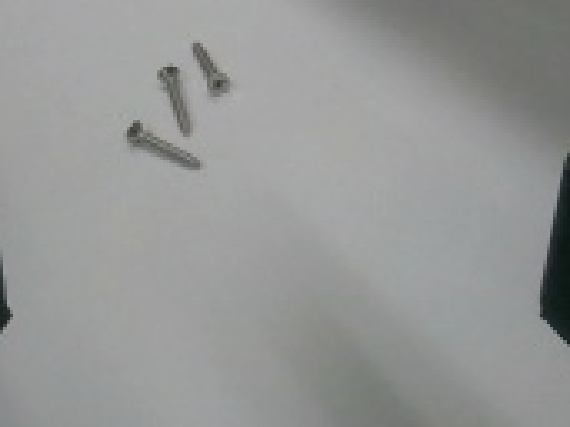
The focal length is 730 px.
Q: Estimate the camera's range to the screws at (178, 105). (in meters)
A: about 0.22 m
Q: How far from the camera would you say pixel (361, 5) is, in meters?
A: about 0.23 m
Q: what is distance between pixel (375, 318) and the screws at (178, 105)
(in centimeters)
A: about 9 cm
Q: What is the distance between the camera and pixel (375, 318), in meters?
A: about 0.17 m
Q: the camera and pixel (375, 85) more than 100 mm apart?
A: yes
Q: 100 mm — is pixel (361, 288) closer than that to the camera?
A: no
